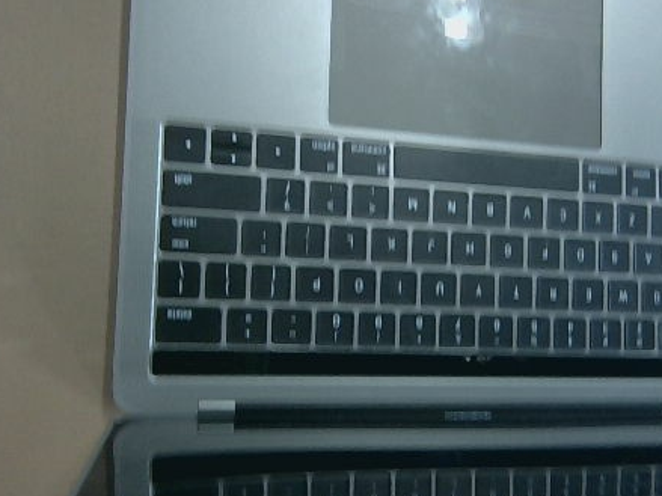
**Find the distance between point <495, 361> and the camera.**
12.5 inches

**Guess how far point <469, 352> is from the lens.**
12.5 inches

**If I'm looking through this camera, how far away is point <258, 6>?**
12.2 inches

